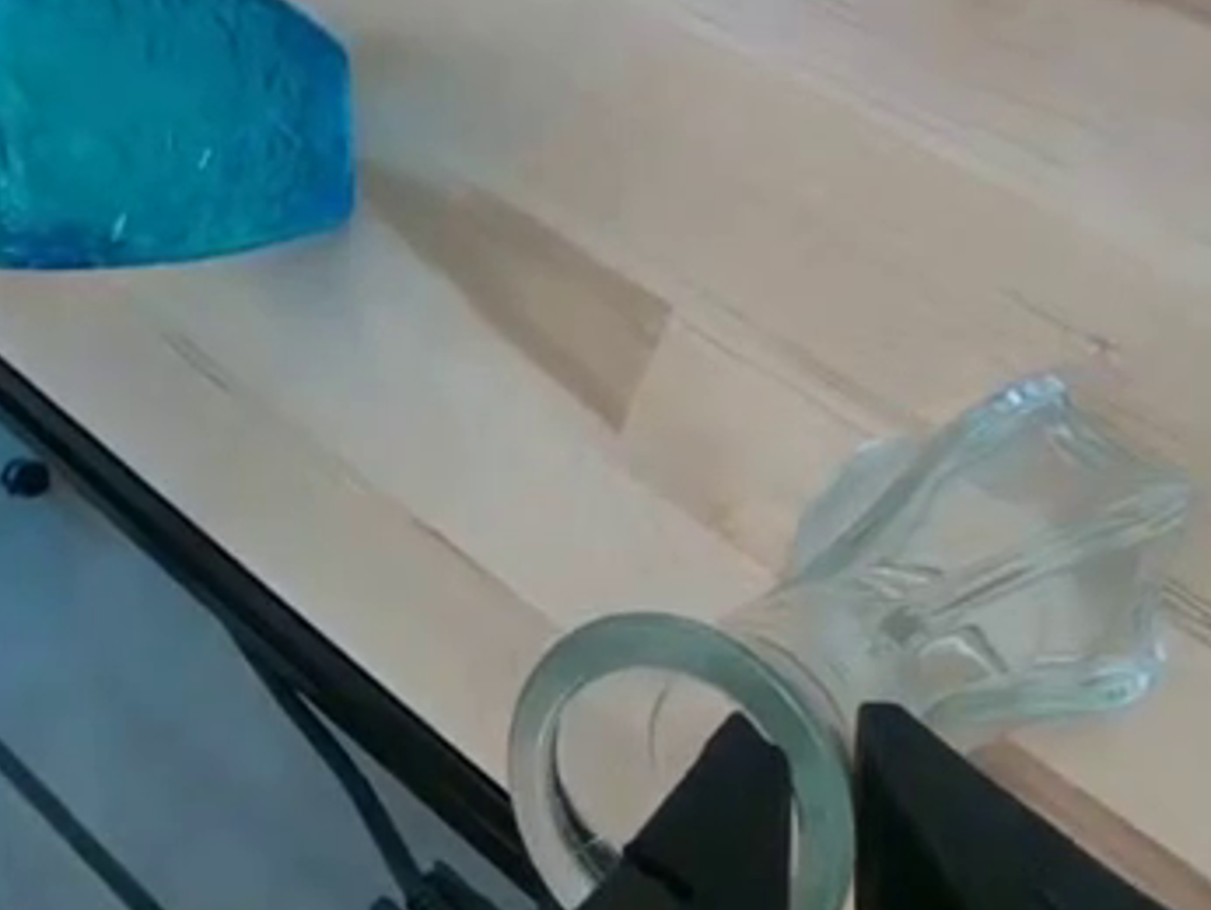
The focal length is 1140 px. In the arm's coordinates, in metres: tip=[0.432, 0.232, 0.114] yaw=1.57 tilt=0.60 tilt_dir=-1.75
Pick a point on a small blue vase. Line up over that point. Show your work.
Small blue vase: pixel (36, 96)
Spot straight below the gripper: (1131, 530)
Error right in the image ≈ -0.172 m
Error up in the image ≈ 0.075 m
Image right, in the arm's axes = (cos(yaw), sin(yaw)) = (cos(1.57), sin(1.57)) = (0.001, 1.000)
Image up, in the arm's axes = (-sin(yaw), cos(yaw)) = (-1.000, 0.001)
Move = error right * image right + error up * image up = -0.172 * (0.001, 1.000) + 0.075 * (-1.000, 0.001) = (-0.075, -0.172) m
Target = tip + move = (0.432, 0.232) + (-0.075, -0.172) = (0.357, 0.060) m
Distance to move = sqrt((-0.075)^2 + (-0.172)^2) = 0.188 m
Already lined up (within 0.02 m)? 0.188 >= 0.02, so no
